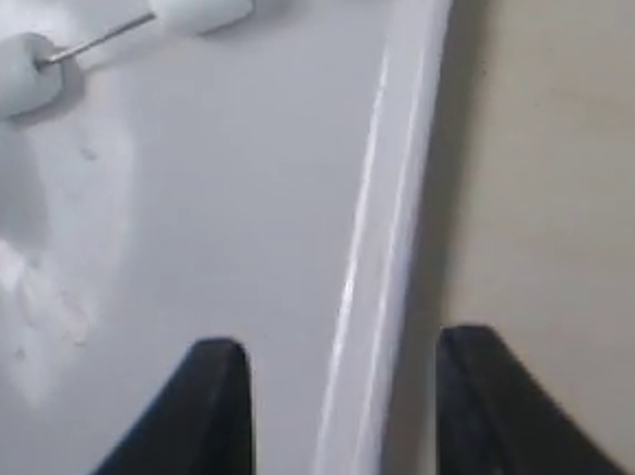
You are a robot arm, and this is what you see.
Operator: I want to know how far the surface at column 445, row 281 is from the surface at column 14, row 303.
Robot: I get 13.3 cm.
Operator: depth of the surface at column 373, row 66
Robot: I'd say 30.6 cm.
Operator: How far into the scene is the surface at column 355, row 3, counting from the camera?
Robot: 30.9 cm.
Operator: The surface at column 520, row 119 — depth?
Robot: Roughly 29.2 cm.
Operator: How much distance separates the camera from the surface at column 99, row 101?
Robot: Roughly 33.2 cm from the viewpoint.
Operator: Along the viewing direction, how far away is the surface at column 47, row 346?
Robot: About 33.0 cm.
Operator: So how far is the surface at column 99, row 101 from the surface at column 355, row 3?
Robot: I get 8.6 cm.
